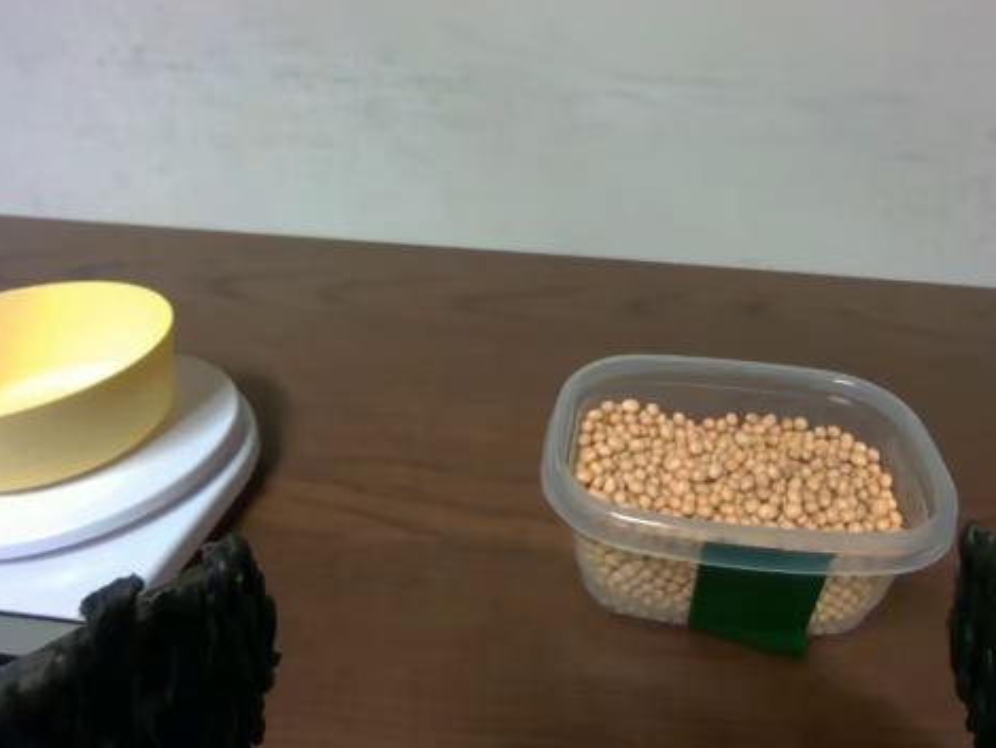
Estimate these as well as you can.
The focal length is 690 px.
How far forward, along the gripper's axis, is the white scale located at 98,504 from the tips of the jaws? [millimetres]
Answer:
165 mm ahead.
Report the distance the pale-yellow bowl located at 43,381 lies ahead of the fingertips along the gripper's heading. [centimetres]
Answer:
The pale-yellow bowl located at 43,381 is 23.2 cm ahead.
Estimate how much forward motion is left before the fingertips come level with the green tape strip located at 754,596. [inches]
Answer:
Approximately 5.2 in.
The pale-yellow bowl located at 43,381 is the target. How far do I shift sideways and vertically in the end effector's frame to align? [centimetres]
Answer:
Move the gripper 27.9 cm left and 7.9 cm down.
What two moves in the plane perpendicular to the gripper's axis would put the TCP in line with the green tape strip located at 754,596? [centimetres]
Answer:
Aligning the claw with the green tape strip located at 754,596 in the gripper's own frame takes 5.9 cm right and 12.0 cm down.
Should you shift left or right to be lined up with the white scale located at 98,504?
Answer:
I'd say left.
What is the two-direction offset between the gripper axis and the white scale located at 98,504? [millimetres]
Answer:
Aligning the claw with the white scale located at 98,504 in the gripper's frame takes 213 mm left and 104 mm down.
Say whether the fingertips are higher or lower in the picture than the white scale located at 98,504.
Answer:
The fingertips are lower in the picture.
